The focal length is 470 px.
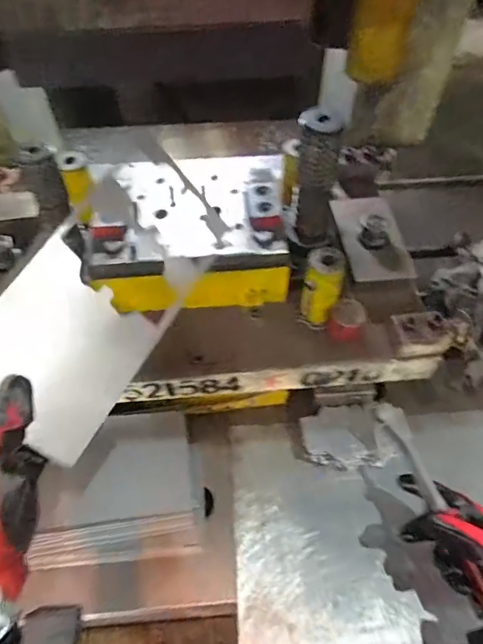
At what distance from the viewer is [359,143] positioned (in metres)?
0.978

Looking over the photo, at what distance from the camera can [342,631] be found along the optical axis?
507 mm

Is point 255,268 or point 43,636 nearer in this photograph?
point 43,636

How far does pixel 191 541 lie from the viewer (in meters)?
0.550

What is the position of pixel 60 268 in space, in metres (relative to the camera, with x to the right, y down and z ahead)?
(-0.136, -0.040, 0.351)

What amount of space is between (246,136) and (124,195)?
937 millimetres

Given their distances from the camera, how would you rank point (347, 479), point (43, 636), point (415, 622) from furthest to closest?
1. point (347, 479)
2. point (415, 622)
3. point (43, 636)

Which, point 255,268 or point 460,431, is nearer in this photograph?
point 255,268

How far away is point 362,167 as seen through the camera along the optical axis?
0.711 meters

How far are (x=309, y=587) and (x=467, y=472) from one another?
0.877 ft

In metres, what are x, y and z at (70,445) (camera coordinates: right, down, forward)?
(-0.132, 0.095, 0.359)

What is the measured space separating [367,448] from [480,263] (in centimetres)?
37.2

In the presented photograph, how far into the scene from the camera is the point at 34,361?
1.135ft

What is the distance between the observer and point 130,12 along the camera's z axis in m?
0.323

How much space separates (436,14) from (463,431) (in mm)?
703

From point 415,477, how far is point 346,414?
114 mm

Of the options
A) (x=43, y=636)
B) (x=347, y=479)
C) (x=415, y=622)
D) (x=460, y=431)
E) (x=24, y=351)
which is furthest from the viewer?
(x=460, y=431)

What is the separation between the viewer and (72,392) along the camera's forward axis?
0.363m

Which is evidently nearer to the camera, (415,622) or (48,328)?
(48,328)

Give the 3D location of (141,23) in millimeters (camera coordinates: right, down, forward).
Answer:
(-70, -210, 329)

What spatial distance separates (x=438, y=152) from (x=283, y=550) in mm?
991

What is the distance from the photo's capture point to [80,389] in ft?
1.204

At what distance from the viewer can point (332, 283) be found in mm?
534
